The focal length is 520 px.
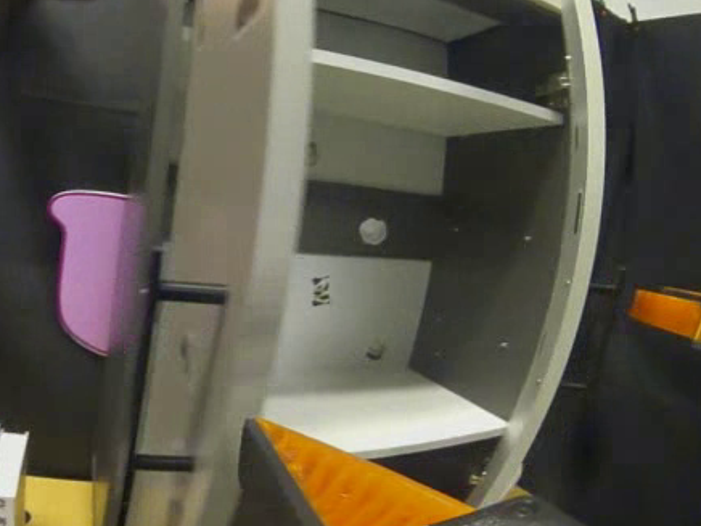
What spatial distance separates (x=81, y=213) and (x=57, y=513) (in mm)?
544

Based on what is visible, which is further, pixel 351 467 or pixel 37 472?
pixel 37 472

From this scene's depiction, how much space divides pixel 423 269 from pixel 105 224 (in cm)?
50.6

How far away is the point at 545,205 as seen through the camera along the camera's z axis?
2.072ft

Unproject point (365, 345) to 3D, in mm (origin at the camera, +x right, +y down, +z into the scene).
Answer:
(31, 145, 819)

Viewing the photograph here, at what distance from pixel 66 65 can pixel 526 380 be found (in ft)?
2.578

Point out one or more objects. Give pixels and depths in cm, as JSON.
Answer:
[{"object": "white box", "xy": [4, 517], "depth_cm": 37.5}]

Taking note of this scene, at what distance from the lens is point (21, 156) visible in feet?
1.914

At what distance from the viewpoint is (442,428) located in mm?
624

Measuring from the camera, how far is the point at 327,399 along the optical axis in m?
0.687

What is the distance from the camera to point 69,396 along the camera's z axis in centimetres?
69.3

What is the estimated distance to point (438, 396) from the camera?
0.745 metres

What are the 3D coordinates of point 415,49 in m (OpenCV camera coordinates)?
(0.133, -0.374, 0.774)

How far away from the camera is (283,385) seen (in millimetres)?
716

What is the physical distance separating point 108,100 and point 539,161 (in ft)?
1.978

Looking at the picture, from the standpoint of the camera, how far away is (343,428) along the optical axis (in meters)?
0.593

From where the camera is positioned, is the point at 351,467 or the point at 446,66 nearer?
the point at 351,467

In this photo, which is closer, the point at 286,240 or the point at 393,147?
the point at 286,240
